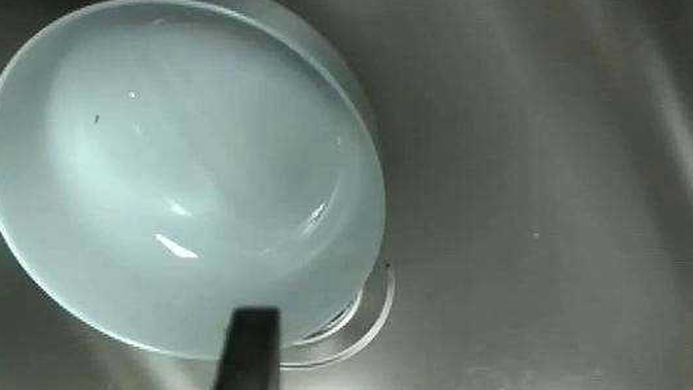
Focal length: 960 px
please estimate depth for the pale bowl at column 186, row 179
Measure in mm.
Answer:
~478 mm
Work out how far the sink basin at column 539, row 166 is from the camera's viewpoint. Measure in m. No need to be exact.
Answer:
~0.46 m
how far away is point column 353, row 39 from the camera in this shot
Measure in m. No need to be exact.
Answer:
~0.45 m
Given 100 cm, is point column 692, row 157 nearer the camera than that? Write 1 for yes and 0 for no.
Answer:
1
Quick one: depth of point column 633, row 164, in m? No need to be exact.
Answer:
~0.46 m
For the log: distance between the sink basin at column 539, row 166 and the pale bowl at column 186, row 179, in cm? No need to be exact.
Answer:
~17 cm
